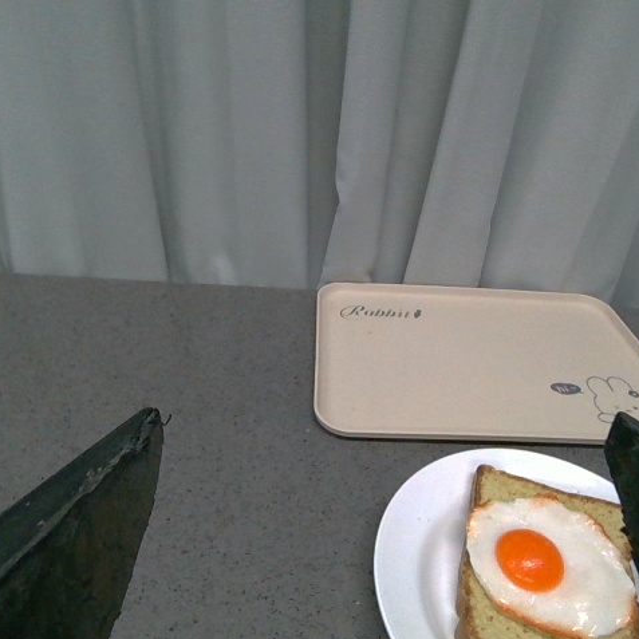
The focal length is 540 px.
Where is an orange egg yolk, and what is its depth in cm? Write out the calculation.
Pixel: (528, 556)
Edge pixels: (497, 560), (561, 560)
Size in pixels = 561 - 497 = 64 px
Actual size ≈ 4.1 cm
Distance from the camera = focal length * actual size / size in pixels = 540 * 4.1 / 64 = 34.6 cm
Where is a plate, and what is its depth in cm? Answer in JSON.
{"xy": [418, 541], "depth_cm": 37.3}
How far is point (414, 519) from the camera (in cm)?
38.2
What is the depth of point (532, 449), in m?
0.487
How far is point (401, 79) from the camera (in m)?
0.561
